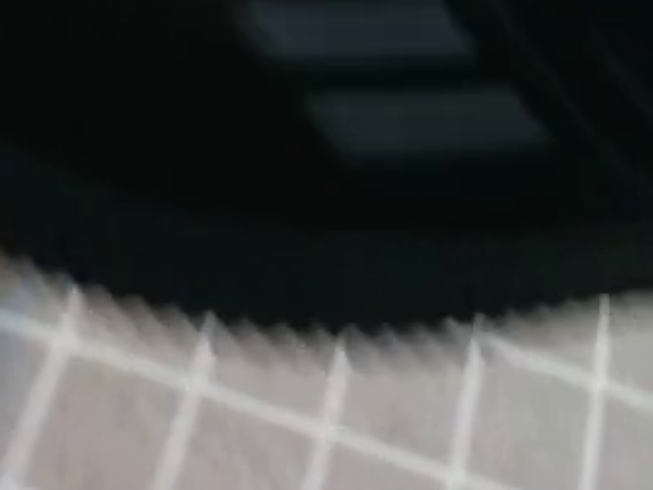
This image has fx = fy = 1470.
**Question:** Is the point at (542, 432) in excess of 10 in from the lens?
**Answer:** Yes.

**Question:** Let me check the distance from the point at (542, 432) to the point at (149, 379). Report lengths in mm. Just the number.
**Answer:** 119

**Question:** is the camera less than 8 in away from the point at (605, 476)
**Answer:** No.

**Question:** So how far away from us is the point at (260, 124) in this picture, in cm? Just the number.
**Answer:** 17.6

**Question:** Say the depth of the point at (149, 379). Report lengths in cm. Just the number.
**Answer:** 42.2

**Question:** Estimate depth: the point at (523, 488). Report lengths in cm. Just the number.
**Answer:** 43.0

